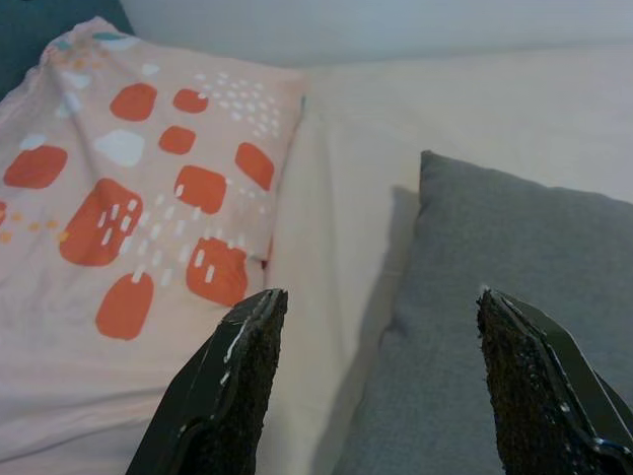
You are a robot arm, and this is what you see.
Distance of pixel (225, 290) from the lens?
Depth: 40.2 cm.
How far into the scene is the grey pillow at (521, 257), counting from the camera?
I'd say 33.3 cm.
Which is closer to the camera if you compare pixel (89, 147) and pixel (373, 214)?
Pretty sure it's pixel (89, 147).
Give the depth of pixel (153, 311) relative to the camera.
Somewhere near 36.2 cm.
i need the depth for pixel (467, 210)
Depth: 38.0 cm.
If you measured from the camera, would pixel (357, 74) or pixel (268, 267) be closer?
Pixel (268, 267) is the nearer one.
